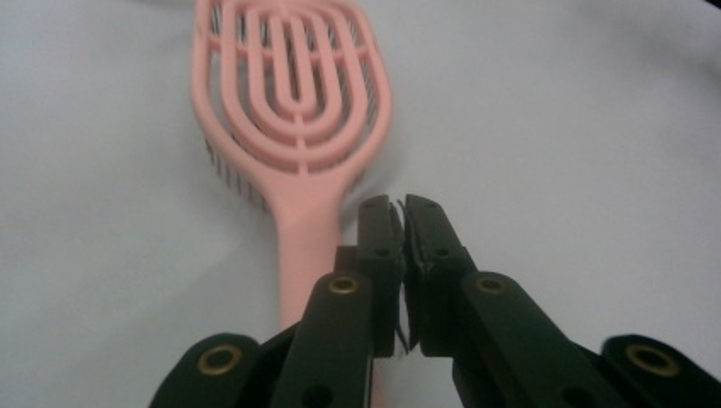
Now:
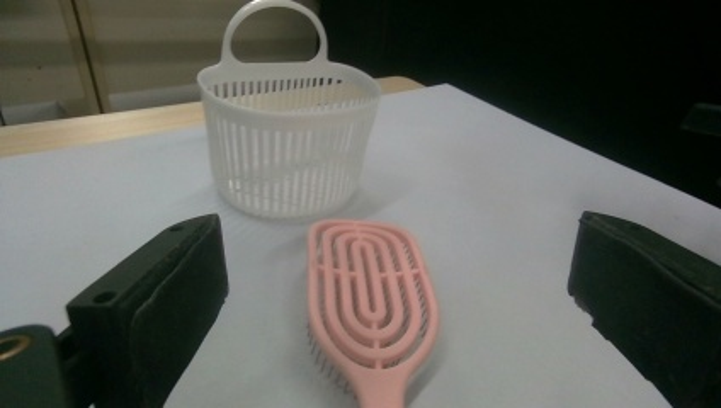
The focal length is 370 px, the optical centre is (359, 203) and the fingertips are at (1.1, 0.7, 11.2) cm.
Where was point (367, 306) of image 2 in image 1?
[289, 93]
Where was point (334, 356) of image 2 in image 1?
[234, 157]
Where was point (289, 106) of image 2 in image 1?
out of view
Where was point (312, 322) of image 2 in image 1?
[199, 112]
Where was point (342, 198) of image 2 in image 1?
out of view
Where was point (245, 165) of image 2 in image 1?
out of view
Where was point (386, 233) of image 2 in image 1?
[322, 5]
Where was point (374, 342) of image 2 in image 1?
[298, 140]
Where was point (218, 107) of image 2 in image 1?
out of view
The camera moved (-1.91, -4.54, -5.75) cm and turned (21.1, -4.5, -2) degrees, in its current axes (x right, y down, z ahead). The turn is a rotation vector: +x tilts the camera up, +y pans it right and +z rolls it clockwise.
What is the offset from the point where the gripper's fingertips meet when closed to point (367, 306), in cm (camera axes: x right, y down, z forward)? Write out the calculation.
Same point in image 1: (289, 93)
Lens distortion: small
Corrected for the turn = (289, 93) rotated by (-21.1, 4.5, 2) degrees = (323, 231)
Parallax in y = 231 - 306 = -75 px
Pixels from centre = 231 - 203 = 28 px
Depth = (focal length · move down - pixels from centre · move ahead) / parallax = (370 · (-4.54) - 28 · (-5.75)) / (-75) = (-1679.8 - (-161)) / (-75) = -1518.8 / (-75) = 20.3 cm
Right of the camera = (x - centre x) · depth / focal length = (367 - 359) · 20.3 / 370 = 0.4 cm
Down from the camera = (y - centre y) · depth / focal length = (306 - 203) · 20.3 / 370 = 5.7 cm
Offset = (right, down, depth) - fingertips = (0.4, 5.7, 20.3) - (1.1, 0.7, 11.2) = (-0.7, 5.0, 9.1) cm
If I closed now, would that point be between the fingertips? no
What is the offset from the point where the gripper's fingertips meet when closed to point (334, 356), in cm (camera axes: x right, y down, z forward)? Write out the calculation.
Same point in image 1: (234, 157)
Lens distortion: small
Corrected for the turn = (234, 157) rotated by (-21.1, 4.5, 2) degrees = (263, 291)
Parallax in x = 263 - 334 = -71 px
Pixels from centre = 263 - 359 = -96 px
Depth = (focal length · move right - pixels from centre · move ahead) / parallax = (370 · (-1.91) - (-96) · (-5.75)) / (-71) = (-706.7 - 552) / (-71) = -1258.7 / (-71) = 17.7 cm
Right of the camera = (x - centre x) · depth / focal length = (334 - 359) · 17.7 / 370 = -1.2 cm
Down from the camera = (y - centre y) · depth / focal length = (356 - 203) · 17.7 / 370 = 7.3 cm
Offset = (right, down, depth) - fingertips = (-1.2, 7.3, 17.7) - (1.1, 0.7, 11.2) = (-2.3, 6.6, 6.5) cm
If I closed now, would that point be between the fingertips? no
